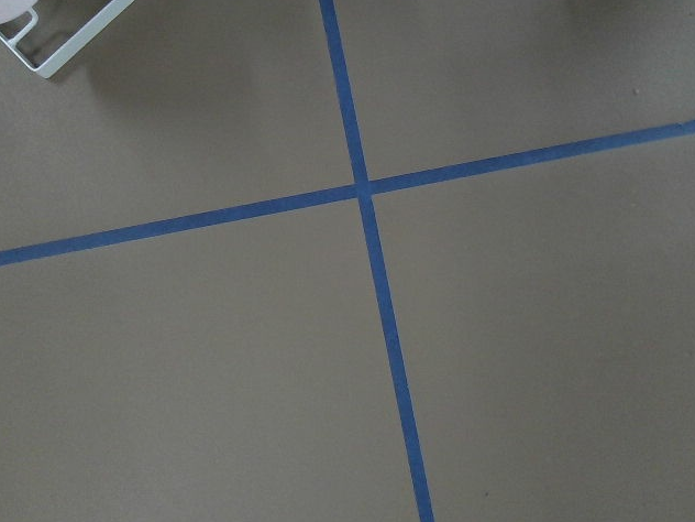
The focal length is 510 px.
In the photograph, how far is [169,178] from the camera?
366mm

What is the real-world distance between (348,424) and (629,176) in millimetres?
268

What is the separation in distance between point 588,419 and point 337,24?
33.5 centimetres

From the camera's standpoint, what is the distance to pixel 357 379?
36.4 centimetres

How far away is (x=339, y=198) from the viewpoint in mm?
366

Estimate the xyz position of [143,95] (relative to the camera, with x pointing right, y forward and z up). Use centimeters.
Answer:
(-14.6, 36.8, 11.9)

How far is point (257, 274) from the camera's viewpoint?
1.197ft

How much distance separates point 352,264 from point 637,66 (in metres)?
0.250

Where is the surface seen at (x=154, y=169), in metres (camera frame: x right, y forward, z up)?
(-0.138, 0.367, 0.066)

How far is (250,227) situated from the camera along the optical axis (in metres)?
0.366

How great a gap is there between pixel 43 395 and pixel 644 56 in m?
0.496

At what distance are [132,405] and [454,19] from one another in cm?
36.0

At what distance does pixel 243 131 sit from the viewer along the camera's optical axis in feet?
1.204

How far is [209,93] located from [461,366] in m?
0.265

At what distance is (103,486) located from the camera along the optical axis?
362 mm

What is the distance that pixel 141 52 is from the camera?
14.49 inches

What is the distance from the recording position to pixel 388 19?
1.210 feet

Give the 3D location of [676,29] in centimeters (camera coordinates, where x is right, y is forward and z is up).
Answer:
(23.9, 36.9, 16.8)
